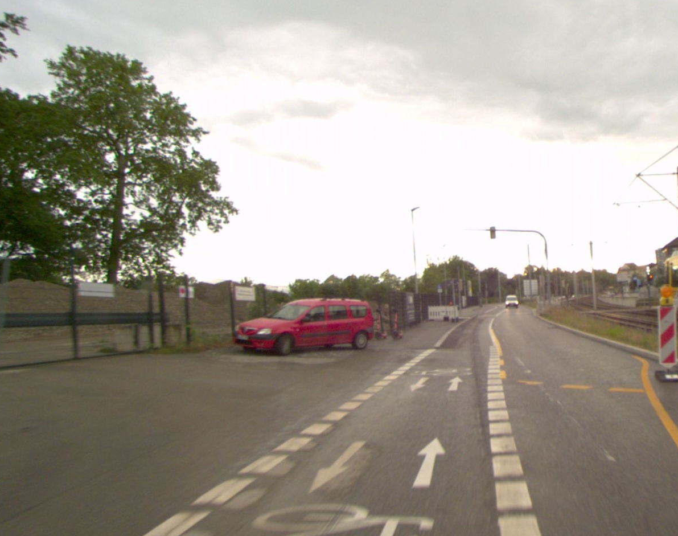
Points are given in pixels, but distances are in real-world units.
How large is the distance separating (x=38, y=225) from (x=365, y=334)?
26018mm

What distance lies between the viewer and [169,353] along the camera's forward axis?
15.3m

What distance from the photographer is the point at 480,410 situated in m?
7.37

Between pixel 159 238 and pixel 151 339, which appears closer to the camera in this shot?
pixel 151 339

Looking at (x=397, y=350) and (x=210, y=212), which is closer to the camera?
(x=397, y=350)

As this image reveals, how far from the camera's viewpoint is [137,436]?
7540mm

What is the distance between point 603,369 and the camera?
9199mm

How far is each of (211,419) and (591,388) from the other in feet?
19.3

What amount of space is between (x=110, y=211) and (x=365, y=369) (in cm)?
3597

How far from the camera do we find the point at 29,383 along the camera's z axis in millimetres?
10880

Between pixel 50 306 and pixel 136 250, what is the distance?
56.2ft

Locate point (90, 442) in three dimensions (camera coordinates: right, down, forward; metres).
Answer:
(-2.80, 2.14, 7.34)

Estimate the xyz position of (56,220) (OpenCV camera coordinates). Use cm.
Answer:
(-1579, -262, 3806)

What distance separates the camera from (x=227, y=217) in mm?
47438

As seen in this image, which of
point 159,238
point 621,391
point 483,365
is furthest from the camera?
point 159,238

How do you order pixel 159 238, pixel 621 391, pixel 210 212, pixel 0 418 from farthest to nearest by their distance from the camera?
pixel 159 238 > pixel 210 212 > pixel 0 418 > pixel 621 391

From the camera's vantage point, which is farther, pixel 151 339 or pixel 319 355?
pixel 319 355

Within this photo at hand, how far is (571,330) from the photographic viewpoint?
18.7m

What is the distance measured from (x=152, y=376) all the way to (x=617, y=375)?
9.23 meters

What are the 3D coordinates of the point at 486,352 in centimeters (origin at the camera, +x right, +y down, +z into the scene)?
(444, 253, 1489)

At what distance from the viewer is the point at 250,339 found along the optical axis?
1533cm

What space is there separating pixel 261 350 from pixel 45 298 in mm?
21117

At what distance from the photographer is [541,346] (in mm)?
14240
